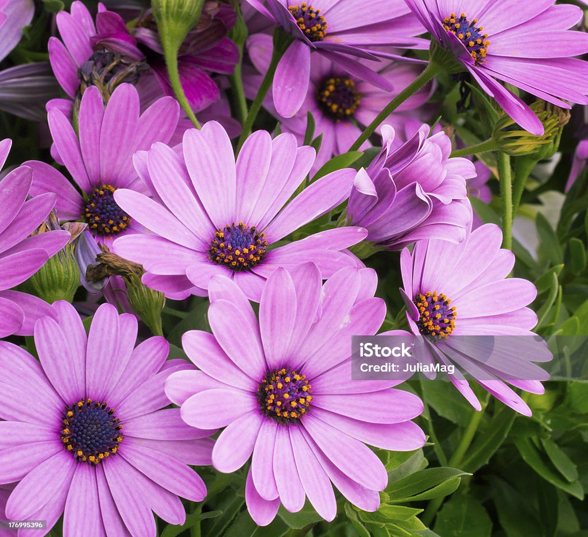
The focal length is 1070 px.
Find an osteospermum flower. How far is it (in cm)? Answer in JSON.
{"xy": [296, 392], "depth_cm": 23.5}
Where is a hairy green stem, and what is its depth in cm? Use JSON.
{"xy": [265, 84], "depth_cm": 29.4}
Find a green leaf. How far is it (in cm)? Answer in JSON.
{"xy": [425, 485], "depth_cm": 25.5}
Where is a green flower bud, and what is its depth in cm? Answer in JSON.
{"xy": [134, 287], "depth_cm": 24.9}
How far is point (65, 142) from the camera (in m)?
0.275
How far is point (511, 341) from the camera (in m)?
0.257
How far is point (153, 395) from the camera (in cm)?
23.4
